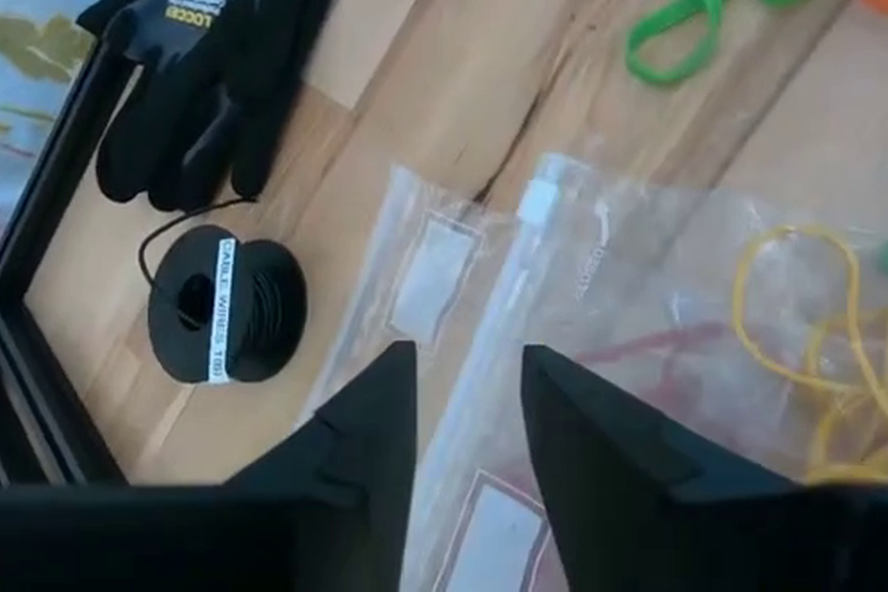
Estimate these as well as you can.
1. Is the black tape roll left or right of the gripper, and by how much?
Looks like 7.7 centimeters to the left.
2. Robot self-check: advance 6.7 centimeters in gripper direction; still short of the black tape roll? (Y/N)
Y
